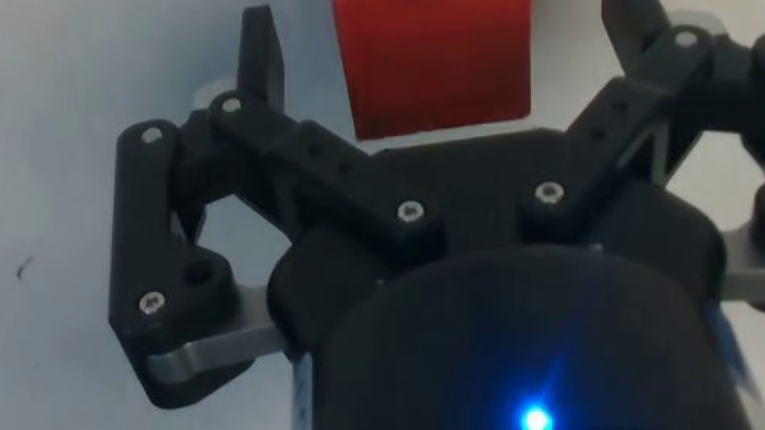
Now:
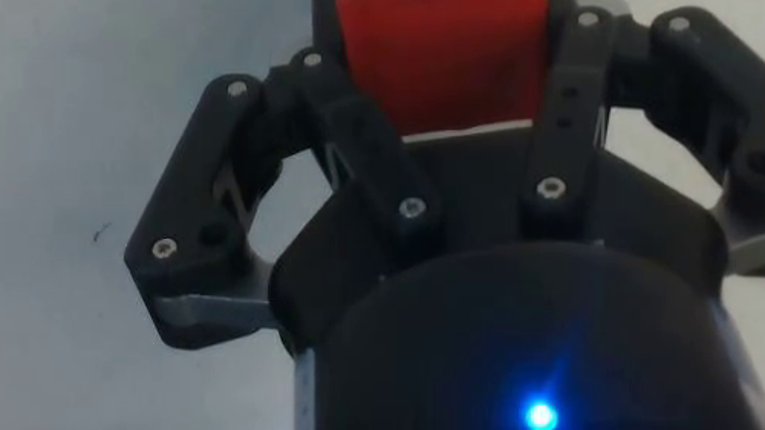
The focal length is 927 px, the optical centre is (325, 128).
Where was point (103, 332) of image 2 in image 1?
[43, 385]
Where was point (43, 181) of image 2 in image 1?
out of view
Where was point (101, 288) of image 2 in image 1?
[34, 333]
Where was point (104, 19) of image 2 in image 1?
out of view
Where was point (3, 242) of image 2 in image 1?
out of view
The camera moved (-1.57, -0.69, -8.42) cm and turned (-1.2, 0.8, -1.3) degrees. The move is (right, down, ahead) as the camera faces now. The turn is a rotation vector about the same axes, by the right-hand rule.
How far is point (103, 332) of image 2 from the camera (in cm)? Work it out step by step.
Match in image 1: (43, 385)
Lens distortion: small
Without the rotation = (43, 385) rotated by (1.2, -0.8, 1.3) degrees = (25, 359)
Shift in x = 25 - 103 = -78 px
Pixels from centre = 25 - 325 = -300 px
Depth = (focal length × move right - pixels from centre × move ahead) / shift = (927 × (-1.57) - (-300) × (-8.42)) / (-78) = (-1455.39 - 2526) / (-78) = -3981.39 / (-78) = 51.0 cm
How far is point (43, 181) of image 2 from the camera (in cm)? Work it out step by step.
Match in image 1: out of view, so can't triangulate
Depth ≈ 42.4 cm
